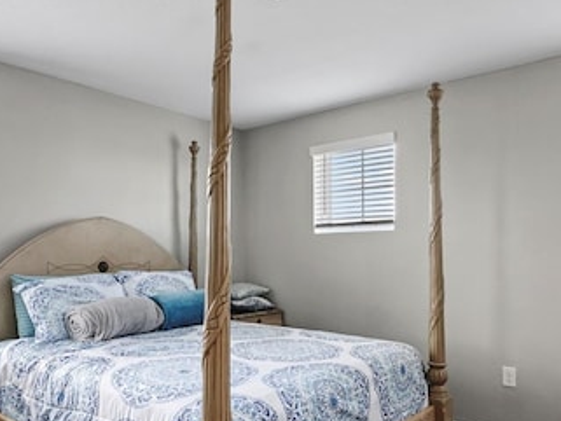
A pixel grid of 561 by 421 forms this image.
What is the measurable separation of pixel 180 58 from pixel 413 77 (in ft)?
5.07

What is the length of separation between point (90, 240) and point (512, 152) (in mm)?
2847

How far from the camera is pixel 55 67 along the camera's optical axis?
3.22 meters

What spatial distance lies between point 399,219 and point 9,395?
2.72m

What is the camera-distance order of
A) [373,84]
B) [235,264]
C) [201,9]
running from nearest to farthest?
1. [201,9]
2. [373,84]
3. [235,264]

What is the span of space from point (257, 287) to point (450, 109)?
2102 mm

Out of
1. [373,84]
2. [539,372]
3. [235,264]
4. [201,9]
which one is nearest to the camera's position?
[201,9]

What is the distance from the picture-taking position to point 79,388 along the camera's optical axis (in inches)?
79.1

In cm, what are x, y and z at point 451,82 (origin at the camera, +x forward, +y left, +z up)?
(351, -116, 85)

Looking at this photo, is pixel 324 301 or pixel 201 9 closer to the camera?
pixel 201 9

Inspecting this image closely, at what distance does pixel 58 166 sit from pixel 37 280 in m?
0.83

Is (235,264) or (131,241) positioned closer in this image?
(131,241)

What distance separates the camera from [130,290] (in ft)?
10.5

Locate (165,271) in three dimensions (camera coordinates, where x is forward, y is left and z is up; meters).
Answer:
(3.74, 0.88, -0.48)

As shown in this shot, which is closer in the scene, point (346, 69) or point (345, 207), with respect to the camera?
point (346, 69)

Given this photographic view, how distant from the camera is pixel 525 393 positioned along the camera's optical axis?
9.97 feet

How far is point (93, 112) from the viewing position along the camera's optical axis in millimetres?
3606

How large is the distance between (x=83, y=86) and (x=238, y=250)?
76.6 inches

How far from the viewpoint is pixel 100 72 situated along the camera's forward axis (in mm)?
3321

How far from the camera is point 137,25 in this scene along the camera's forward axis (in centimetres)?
268

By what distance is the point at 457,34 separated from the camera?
9.31ft

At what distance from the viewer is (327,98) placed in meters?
3.90

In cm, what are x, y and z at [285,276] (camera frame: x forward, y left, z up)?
(435, -4, -60)
